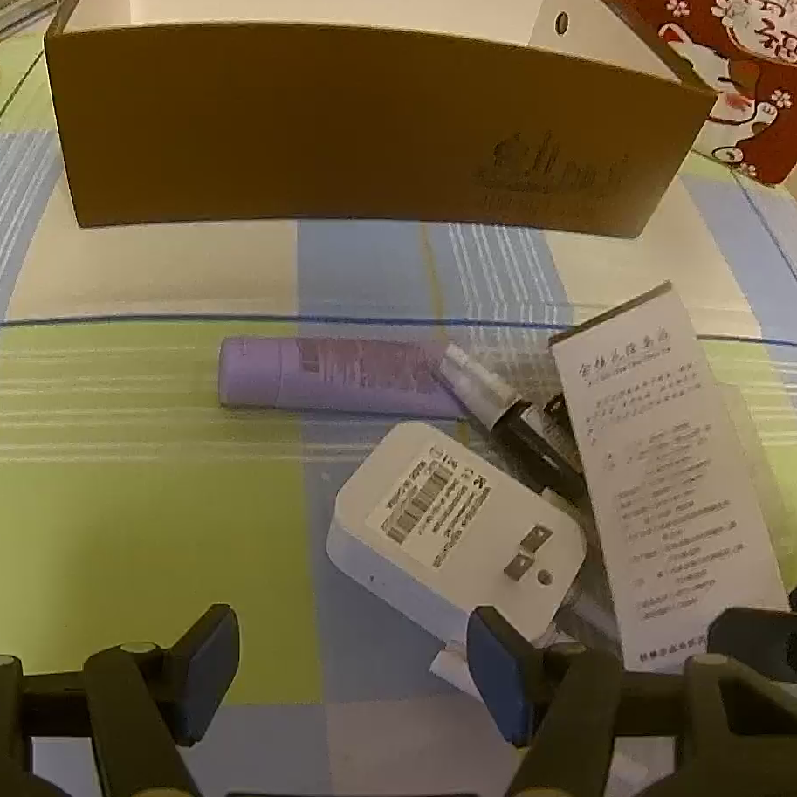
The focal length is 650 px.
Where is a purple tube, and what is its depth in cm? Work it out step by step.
Position in the image: (368, 376)
Edges: (218, 367), (437, 380)
Size in pixels = sqrt((437 - 218)^2 + (380 - 367)^2) = 219 px
Actual size: about 9.6 cm
Distance from the camera = focal length * actual size / size in pixels = 650 * 9.6 / 219 = 28.5 cm
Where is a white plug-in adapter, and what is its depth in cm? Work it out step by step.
Position in the image: (431, 530)
Edges: (351, 477), (557, 610)
Size in pixels = sqrt((557 - 351)^2 + (610 - 477)^2) = 245 px
Actual size: about 8.6 cm
Distance from the camera = focal length * actual size / size in pixels = 650 * 8.6 / 245 = 22.8 cm
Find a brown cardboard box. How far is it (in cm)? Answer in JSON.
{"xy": [237, 61], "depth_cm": 24.3}
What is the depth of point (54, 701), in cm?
8.7
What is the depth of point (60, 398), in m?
0.265
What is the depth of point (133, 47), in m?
0.226
